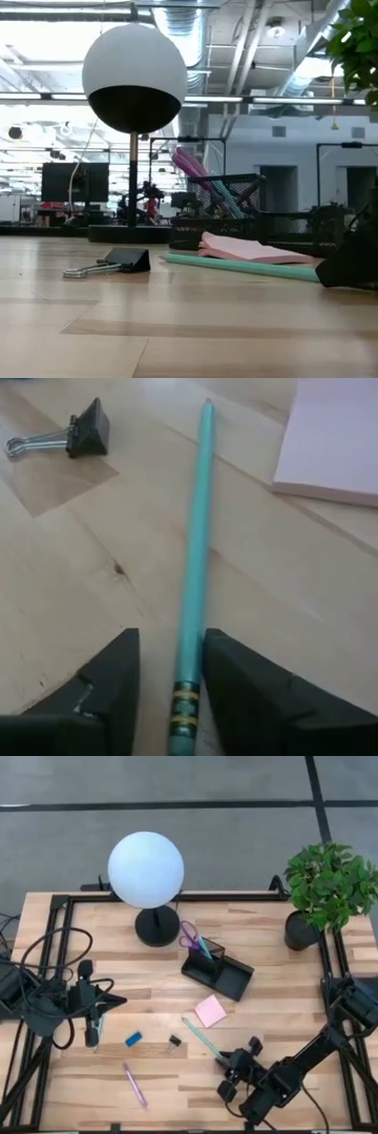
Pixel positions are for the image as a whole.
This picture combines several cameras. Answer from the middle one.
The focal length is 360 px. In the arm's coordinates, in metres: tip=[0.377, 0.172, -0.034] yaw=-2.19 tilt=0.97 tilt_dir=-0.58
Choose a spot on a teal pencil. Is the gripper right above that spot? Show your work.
Teal pencil: pixel (194, 545)
Where the gripper would land: (174, 642)
Gap right in the image ≈ 0.007 m
Gap up in the image ≈ 0.023 m
Image right, in the arm's axes = (cos(yaw), sin(yaw)) = (cos(-2.19), sin(-2.19)) = (-0.580, -0.814)
Image up, in the arm's axes = (-sin(yaw), cos(yaw)) = (0.814, -0.580)
Move = gap right · image right + gap up · image up = 0.007 · (-0.580, -0.814) + 0.023 · (0.814, -0.580) = (0.015, -0.019) m
New position = tip + move = (0.377, 0.172) + (0.015, -0.019) = (0.392, 0.153) m
Length of the move = √(0.015² + (-0.019)²) = 0.024 m
Lined up (within 0.02 m)? 0.024 ≥ 0.02, so no
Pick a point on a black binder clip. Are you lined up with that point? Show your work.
Black binder clip: pixel (74, 434)
Where the gripper would land: (174, 642)
Gap right in the image ≈ -0.036 m
Gap up in the image ≈ 0.084 m
Image right, in the arm's axes = (cos(yaw), sin(yaw)) = (cos(-2.19), sin(-2.19)) = (-0.580, -0.814)
Image up, in the arm's axes = (-sin(yaw), cos(yaw)) = (0.814, -0.580)
Move = gap right · image right + gap up · image up = -0.036 · (-0.580, -0.814) + 0.084 · (0.814, -0.580) = (0.089, -0.019) m
New position = tip + move = (0.377, 0.172) + (0.089, -0.019) = (0.466, 0.153) m
Length of the move = √(0.089² + (-0.019)²) = 0.091 m
Lined up (within 0.02 m)? 0.091 ≥ 0.02, so no
